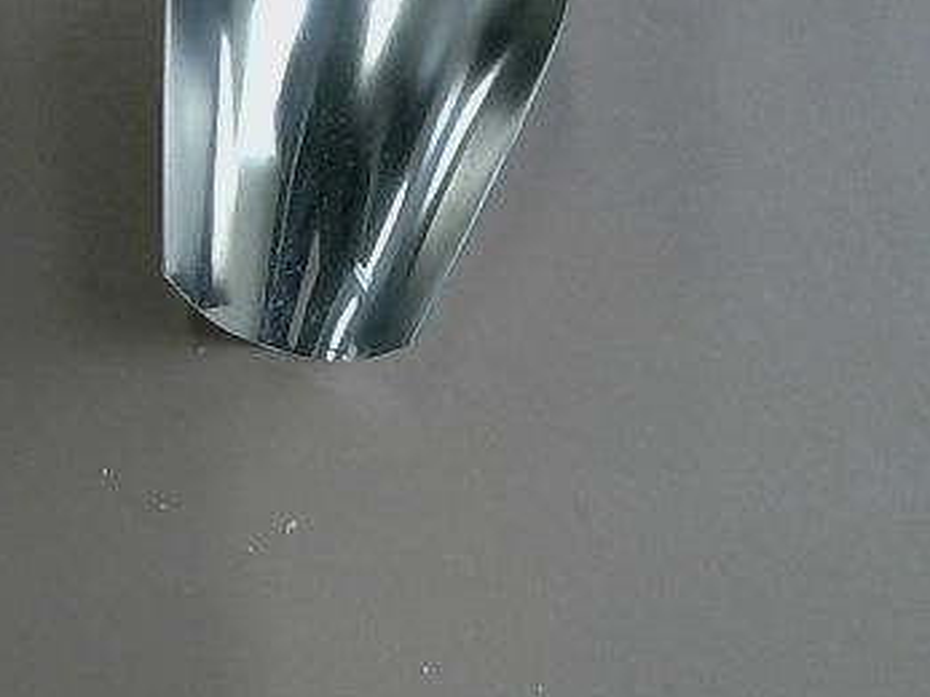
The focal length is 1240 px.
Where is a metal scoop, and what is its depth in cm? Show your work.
Position in the image: (363, 62)
Edges: (163, 45), (549, 54)
Size in pixels = √((549 − 163)² + (54 − 45)²) = 386 px
Actual size ≈ 9.5 cm
Depth = focal length × actual size ÷ size in pixels = 1240 × 9.5 ÷ 386 = 30.5 cm
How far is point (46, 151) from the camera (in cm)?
34.3
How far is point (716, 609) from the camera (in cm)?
33.7
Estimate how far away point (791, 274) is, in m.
0.333
